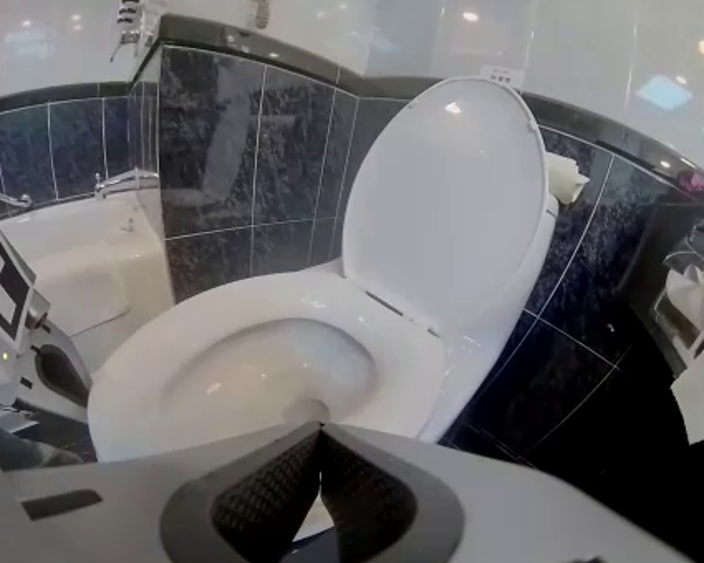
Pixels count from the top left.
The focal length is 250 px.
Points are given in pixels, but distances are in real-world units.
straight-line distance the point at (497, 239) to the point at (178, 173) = 0.62 metres.
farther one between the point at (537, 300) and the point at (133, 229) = The point at (133, 229).
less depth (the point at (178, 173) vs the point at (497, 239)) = The point at (497, 239).
